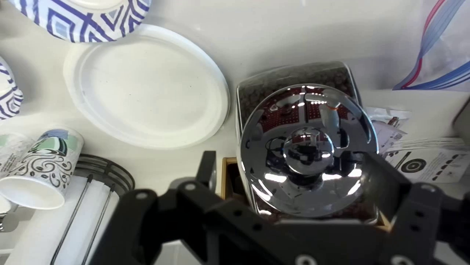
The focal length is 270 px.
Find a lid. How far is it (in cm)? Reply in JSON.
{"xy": [309, 133], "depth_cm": 25.7}
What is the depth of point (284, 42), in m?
0.343
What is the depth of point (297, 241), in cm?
7.6
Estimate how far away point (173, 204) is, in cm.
11.1
